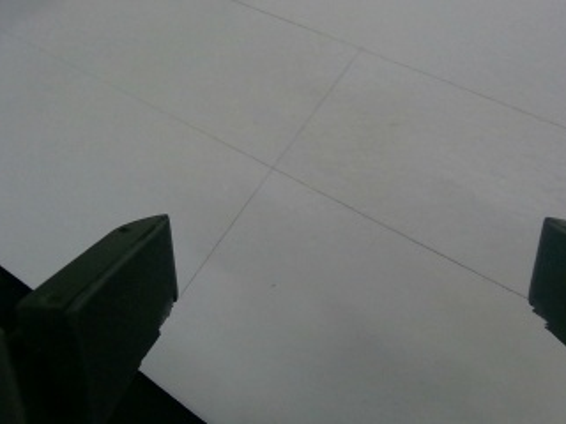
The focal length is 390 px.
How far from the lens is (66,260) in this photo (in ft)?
0.628

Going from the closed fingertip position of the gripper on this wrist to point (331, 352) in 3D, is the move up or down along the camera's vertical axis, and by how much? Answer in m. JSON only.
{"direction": "down", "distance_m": 0.051}

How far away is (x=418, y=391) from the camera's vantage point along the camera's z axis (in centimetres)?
14.6

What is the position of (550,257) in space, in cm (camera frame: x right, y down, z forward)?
(6.3, 1.1, 8.5)

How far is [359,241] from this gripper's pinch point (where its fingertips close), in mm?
66

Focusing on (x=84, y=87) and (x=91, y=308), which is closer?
(x=91, y=308)

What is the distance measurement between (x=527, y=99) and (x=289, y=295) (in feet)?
0.528

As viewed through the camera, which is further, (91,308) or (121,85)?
(121,85)

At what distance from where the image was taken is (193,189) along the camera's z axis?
198mm

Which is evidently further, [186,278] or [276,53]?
[276,53]

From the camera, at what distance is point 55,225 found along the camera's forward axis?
0.201 meters

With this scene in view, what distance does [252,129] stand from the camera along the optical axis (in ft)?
0.683

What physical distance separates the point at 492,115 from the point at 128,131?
0.643 feet

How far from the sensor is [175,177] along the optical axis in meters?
0.203

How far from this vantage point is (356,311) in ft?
0.532

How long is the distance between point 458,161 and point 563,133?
2.23 inches

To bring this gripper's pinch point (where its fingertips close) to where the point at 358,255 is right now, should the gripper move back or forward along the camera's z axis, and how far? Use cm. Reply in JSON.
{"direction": "forward", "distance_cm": 6.1}

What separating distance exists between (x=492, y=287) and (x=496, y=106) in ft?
0.321

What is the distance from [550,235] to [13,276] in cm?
22.1

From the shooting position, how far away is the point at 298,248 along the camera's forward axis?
17.8 centimetres

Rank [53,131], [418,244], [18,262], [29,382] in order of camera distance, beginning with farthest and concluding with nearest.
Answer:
[53,131] → [18,262] → [418,244] → [29,382]

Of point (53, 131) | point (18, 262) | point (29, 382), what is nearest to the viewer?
point (29, 382)

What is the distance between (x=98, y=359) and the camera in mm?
66

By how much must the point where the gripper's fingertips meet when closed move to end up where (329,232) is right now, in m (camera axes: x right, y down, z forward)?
(0.004, 0.003, 0.067)

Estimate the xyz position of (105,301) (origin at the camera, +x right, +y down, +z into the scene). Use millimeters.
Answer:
(-30, 15, 68)

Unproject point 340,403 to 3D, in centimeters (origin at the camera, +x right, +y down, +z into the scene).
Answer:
(2.3, 7.5, 14.9)

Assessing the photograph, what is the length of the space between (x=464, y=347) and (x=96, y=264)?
0.457ft
